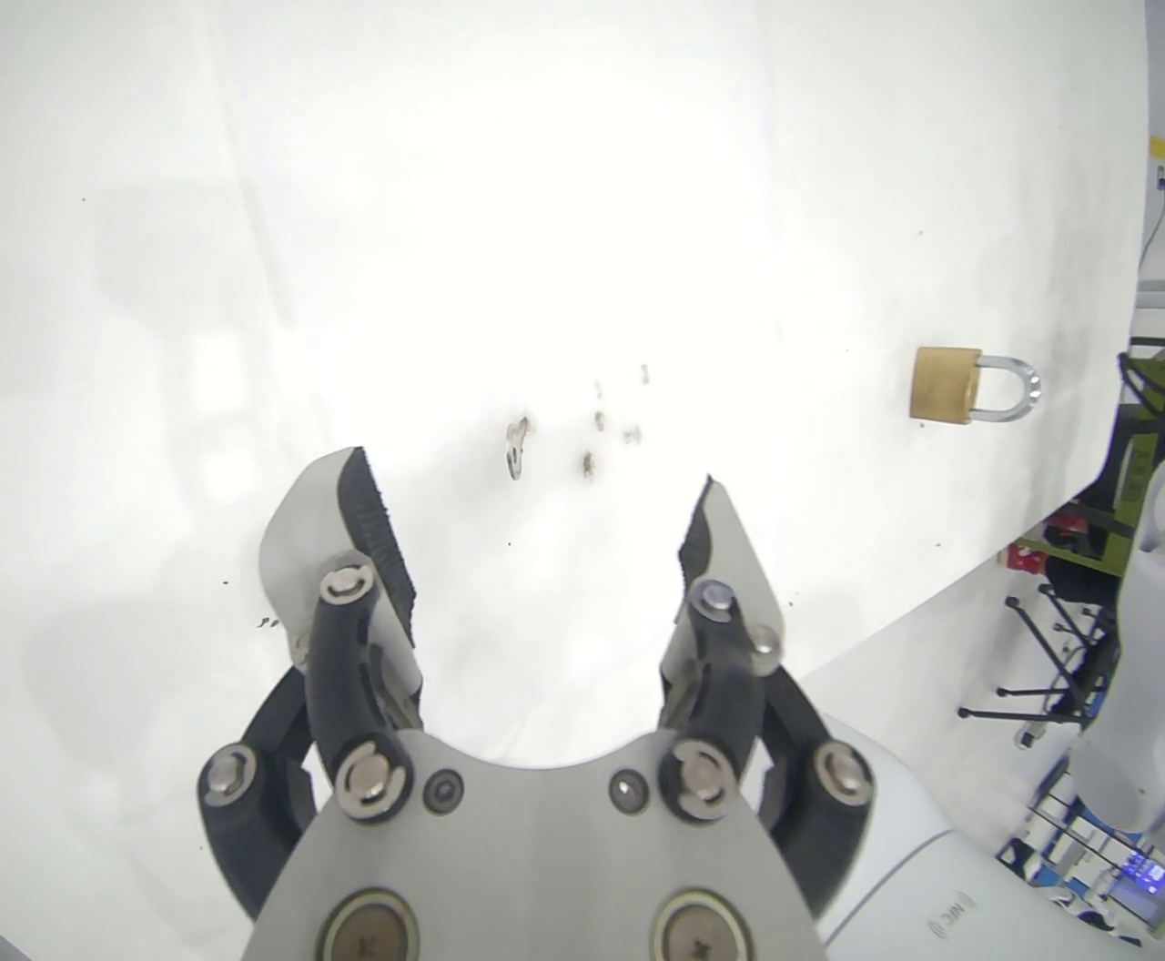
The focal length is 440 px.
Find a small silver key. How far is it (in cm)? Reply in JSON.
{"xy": [518, 446], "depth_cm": 17.4}
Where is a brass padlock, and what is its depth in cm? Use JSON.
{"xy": [964, 384], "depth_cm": 24.3}
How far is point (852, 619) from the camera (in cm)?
31.5
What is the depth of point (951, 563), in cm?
35.6
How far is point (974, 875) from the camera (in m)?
0.268
